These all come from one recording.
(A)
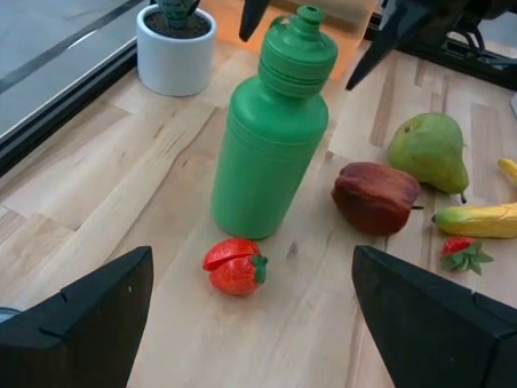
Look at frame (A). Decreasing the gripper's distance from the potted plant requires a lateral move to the left.
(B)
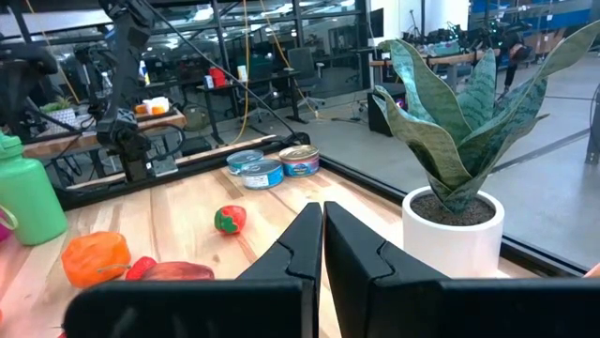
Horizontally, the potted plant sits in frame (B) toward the right.
